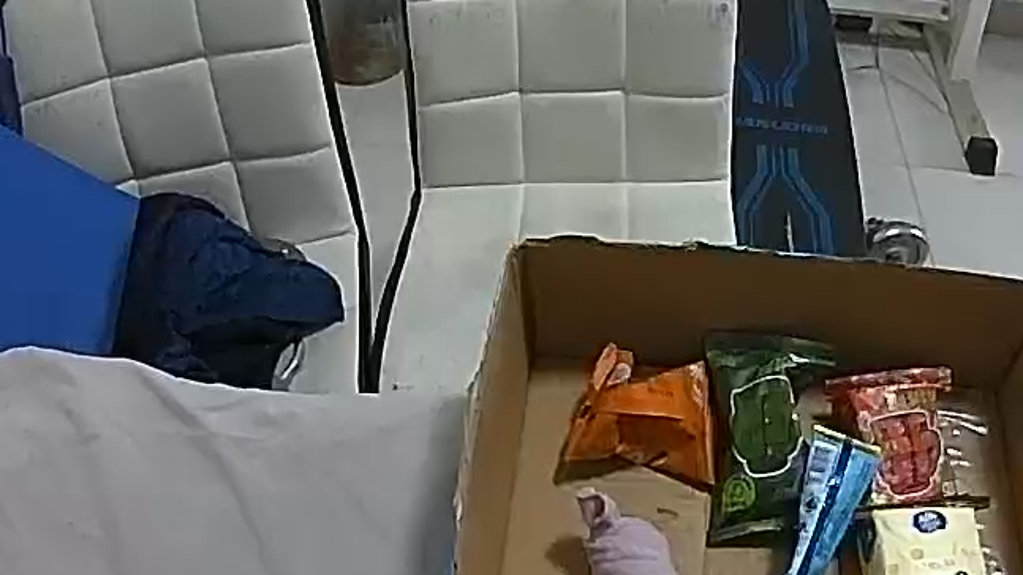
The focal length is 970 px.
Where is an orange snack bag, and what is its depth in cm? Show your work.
Position in the image: (642, 420)
Endpoints: (572, 410), (714, 423)
Apparent size = √((714 − 572)² + (423 − 410)²) = 143 px
Physical size ≈ 8.6 cm
Distance = focal length × physical size / apparent size = 970 × 8.6 / 143 = 58.3 cm
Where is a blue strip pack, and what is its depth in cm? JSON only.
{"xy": [800, 567], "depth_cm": 53.0}
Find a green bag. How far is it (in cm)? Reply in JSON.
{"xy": [761, 433], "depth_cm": 57.3}
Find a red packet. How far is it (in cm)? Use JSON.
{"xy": [903, 425], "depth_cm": 58.7}
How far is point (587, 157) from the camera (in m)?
1.194
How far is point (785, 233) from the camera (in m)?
1.594
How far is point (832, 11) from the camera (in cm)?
208.4
